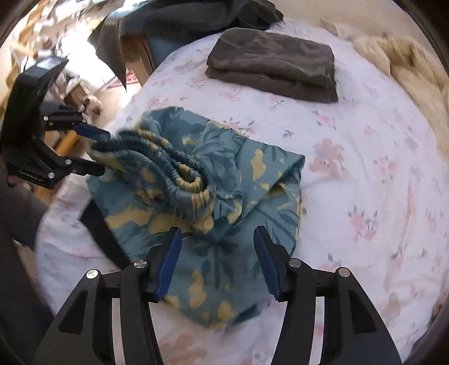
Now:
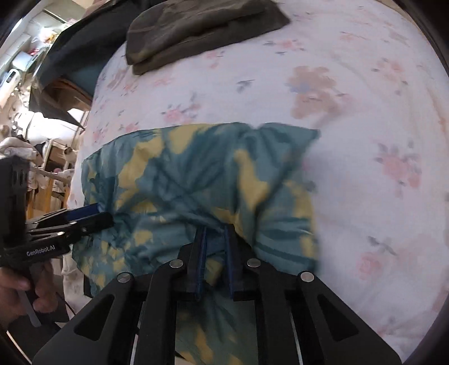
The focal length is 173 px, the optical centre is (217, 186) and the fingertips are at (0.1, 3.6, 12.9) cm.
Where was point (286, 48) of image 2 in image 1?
[324, 121]
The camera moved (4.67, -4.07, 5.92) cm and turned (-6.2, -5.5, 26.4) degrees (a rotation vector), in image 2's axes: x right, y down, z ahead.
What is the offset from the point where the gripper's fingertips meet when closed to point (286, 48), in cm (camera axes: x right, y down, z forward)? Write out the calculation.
Match in image 1: (324, 121)
Lens distortion: significant, but it mostly cancels in the depth
Without the rotation = (324, 121) rotated by (6.2, 5.5, -26.4) degrees = (305, 43)
Parallax in x = 305 - 286 = 19 px
Pixels from centre = 305 - 217 = 88 px
Depth = (focal length * move right - pixels from centre * move ahead) / parallax = (173 * 4.67 - 88 * 5.92) / 19 = (807.91 - 520.96) / 19 = 286.95 / 19 = 15.1 cm
Right of the camera: about 8.7 cm
Down from the camera: about -17.4 cm
From the fingertips = (right, down, depth) - fingertips = (8.7, -17.4, 15.1) - (0.1, 3.6, 12.9) = (8.6, -21.0, 2.2) cm
Between the fingers? no
